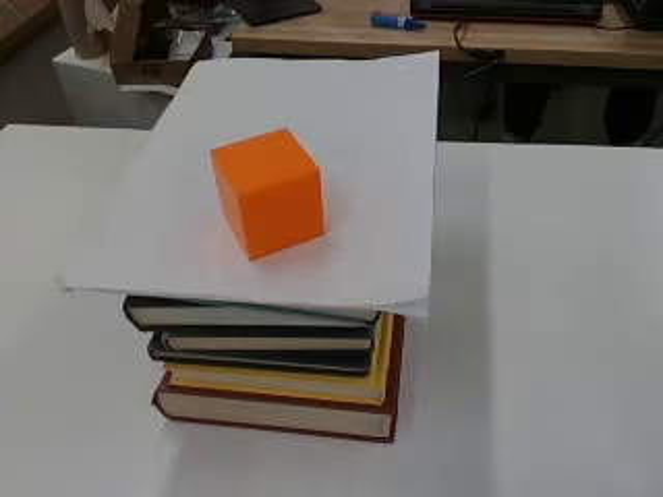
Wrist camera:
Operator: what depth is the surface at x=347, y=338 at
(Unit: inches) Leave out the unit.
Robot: 16.4
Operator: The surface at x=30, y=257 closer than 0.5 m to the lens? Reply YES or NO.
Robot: NO
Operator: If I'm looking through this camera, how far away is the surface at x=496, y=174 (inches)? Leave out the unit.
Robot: 27.4
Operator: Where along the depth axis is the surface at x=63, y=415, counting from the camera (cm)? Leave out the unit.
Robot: 50.6
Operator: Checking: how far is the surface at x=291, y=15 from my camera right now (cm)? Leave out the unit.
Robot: 130.4
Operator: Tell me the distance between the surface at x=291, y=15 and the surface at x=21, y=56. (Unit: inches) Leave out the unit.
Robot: 86.1
